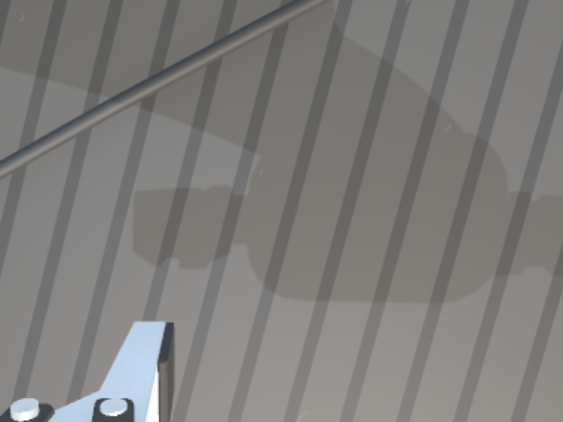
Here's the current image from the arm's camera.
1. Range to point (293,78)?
About 20.6 centimeters
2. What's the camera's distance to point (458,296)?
About 21.5 centimeters
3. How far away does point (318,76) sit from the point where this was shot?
About 20.7 centimeters
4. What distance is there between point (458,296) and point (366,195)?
About 5.2 centimeters
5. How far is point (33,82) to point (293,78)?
About 10.0 centimeters
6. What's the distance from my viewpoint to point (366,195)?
About 21.0 centimeters
